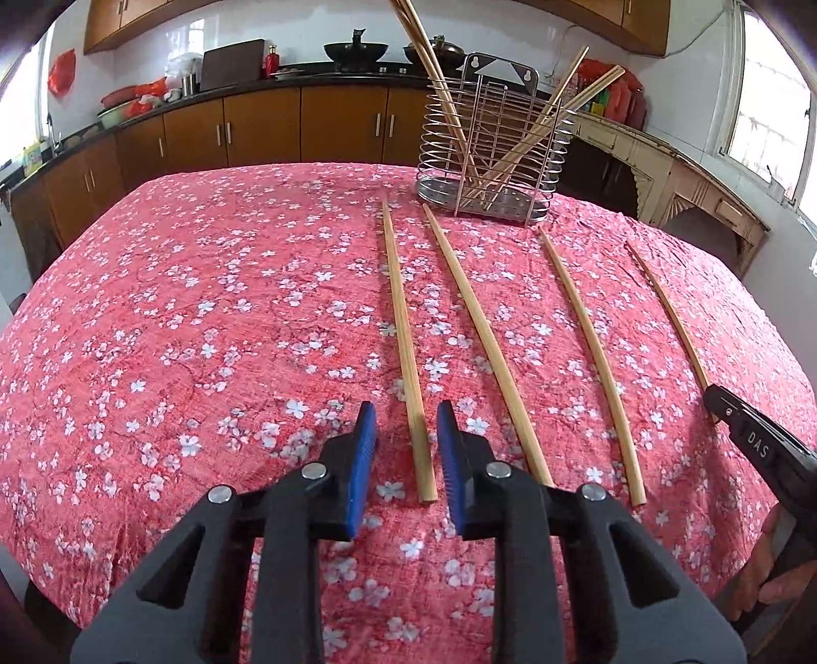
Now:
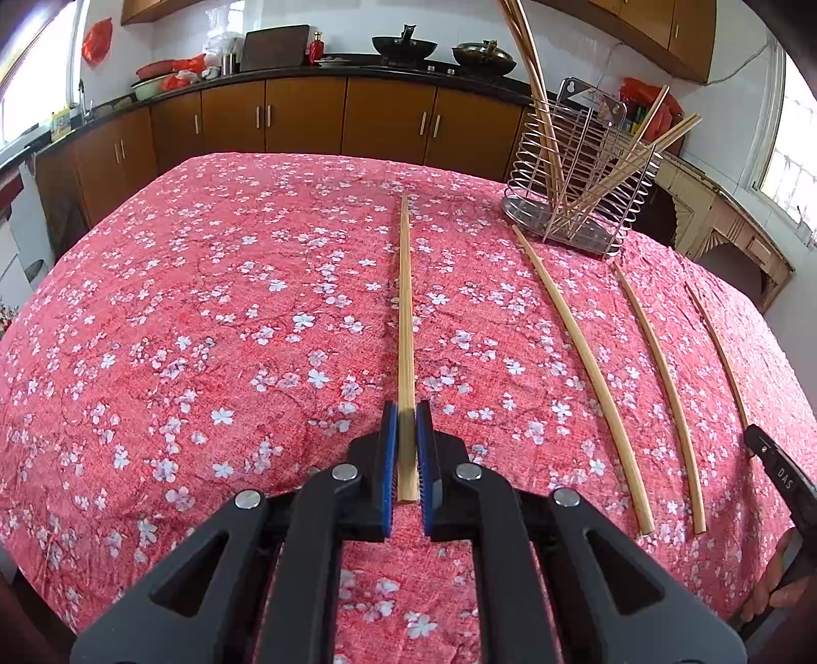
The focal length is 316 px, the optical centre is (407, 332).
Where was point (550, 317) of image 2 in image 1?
[441, 282]
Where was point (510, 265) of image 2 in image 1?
[409, 240]
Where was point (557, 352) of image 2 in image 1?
[442, 313]
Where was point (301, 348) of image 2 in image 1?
[200, 328]
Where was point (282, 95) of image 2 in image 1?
[239, 111]
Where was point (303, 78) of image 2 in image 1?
[259, 93]
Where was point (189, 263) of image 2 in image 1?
[131, 273]
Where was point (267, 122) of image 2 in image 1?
[227, 139]
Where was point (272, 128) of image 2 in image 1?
[233, 145]
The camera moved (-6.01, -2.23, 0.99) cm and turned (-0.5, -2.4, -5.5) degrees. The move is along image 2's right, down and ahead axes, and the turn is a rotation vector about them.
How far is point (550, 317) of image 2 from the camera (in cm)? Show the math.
In image 1: (441, 282)
Lens distortion: too large to triangulate
Depth by eye ≈ 19.4 cm
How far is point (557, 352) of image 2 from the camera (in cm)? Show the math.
In image 1: (442, 313)
Lens distortion: too large to triangulate
Depth by eye ≈ 17.3 cm
